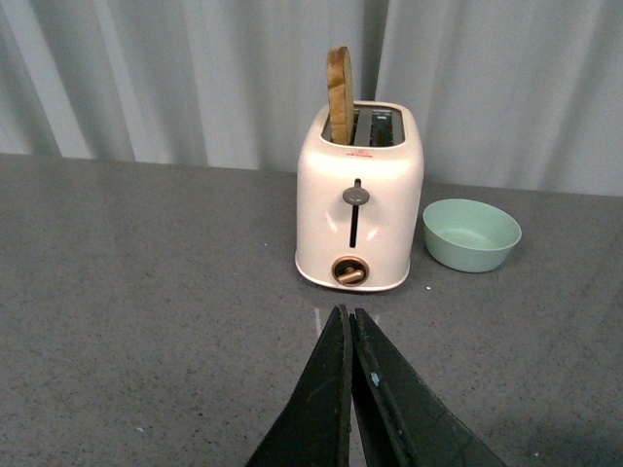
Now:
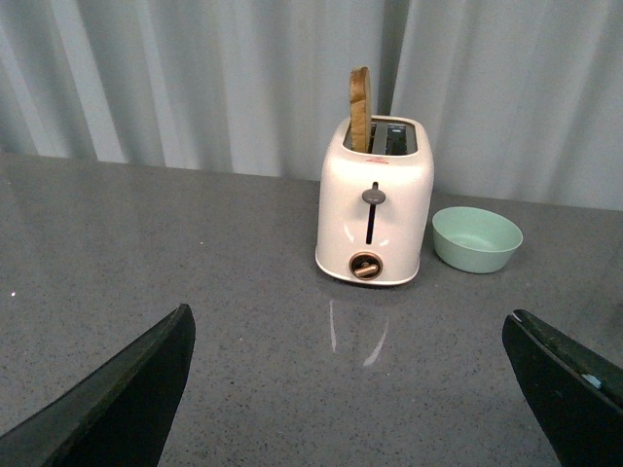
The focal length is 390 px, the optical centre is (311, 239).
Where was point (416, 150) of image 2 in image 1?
[403, 139]
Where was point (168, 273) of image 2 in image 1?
[133, 284]
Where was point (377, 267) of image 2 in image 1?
[362, 272]
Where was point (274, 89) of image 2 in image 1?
[249, 74]
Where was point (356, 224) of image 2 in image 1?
[338, 226]
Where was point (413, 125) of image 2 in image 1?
[399, 111]
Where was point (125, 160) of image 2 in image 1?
[90, 155]
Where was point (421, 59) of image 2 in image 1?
[407, 38]
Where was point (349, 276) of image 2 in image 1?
[333, 283]
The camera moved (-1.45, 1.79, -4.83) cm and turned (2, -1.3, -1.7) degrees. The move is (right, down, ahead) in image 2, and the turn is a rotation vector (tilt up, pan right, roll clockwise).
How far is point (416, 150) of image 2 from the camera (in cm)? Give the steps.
Match in image 1: (403, 139)
Lens distortion: small
With the camera's turn undone = (403, 139) rotated by (-2, 1.3, 1.7) degrees = (414, 156)
Shift in y = 156 - 150 = 6 px, too small to triangulate
Depth ≈ 45.6 cm
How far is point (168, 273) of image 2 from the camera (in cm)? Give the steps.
Match in image 1: (133, 284)
Lens distortion: small
With the camera's turn undone = (133, 284) rotated by (-2, 1.3, 1.7) degrees = (141, 292)
Shift in x = 141 - 168 = -27 px
Pixels from centre = 141 - 311 = -170 px
Depth = (focal length × move right - pixels from centre × move ahead) / shift = (390 × (-1.45) - (-170) × (-4.83)) / (-27) = (-565.5 - 821.1) / (-27) = -1386.6 / (-27) = 51.4 cm
